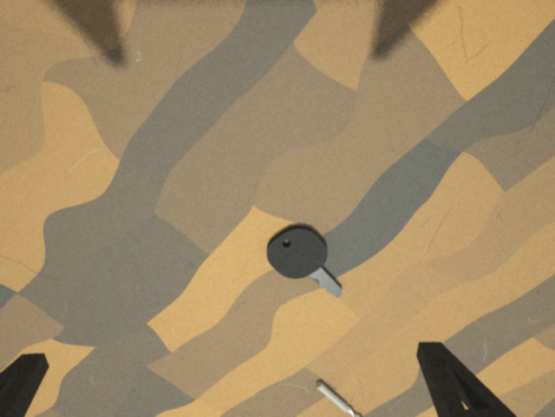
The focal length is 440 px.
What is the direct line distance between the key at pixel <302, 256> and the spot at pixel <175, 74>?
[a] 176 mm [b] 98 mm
b

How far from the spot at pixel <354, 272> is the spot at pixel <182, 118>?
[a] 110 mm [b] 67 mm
a

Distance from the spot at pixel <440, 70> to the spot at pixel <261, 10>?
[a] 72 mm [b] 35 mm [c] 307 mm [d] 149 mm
a

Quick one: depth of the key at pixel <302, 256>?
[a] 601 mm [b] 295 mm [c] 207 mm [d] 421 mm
c

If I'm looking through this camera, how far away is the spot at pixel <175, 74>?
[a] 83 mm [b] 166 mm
b

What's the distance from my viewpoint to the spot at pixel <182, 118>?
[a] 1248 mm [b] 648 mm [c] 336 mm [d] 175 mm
d

